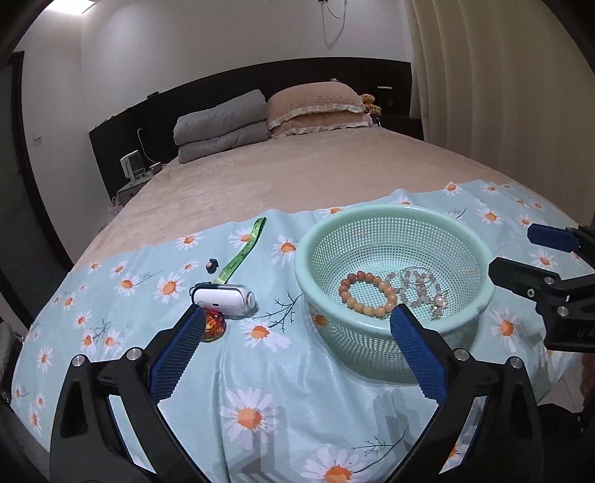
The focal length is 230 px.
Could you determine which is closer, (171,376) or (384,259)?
(171,376)

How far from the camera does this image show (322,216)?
16.36 inches

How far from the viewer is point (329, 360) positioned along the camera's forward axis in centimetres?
19.5

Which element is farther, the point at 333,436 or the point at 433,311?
the point at 433,311

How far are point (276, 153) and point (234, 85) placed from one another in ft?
3.387

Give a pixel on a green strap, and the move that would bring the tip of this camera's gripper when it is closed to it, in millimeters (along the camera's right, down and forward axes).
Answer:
(244, 252), offset (-84, -18, 224)

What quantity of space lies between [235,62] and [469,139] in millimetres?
1796

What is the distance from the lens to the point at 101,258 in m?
0.430

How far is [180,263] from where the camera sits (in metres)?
0.361

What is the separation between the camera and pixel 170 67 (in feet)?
4.061

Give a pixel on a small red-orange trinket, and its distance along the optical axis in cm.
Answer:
[213,324], 24.3 cm

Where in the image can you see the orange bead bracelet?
(366,293)

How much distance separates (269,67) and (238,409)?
192.3cm

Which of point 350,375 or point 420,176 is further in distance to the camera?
point 420,176

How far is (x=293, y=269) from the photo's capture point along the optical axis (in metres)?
0.298

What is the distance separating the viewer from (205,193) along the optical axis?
63.5 centimetres

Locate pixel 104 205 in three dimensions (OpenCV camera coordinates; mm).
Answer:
(-1848, -353, 1592)

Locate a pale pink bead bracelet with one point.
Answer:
(418, 288)

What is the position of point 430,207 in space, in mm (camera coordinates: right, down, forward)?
(260, -67, 392)

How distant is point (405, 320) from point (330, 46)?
2.080 metres

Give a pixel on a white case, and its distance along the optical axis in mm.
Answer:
(224, 296), 260 mm

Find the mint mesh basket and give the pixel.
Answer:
(394,219)

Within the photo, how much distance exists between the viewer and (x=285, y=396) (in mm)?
176
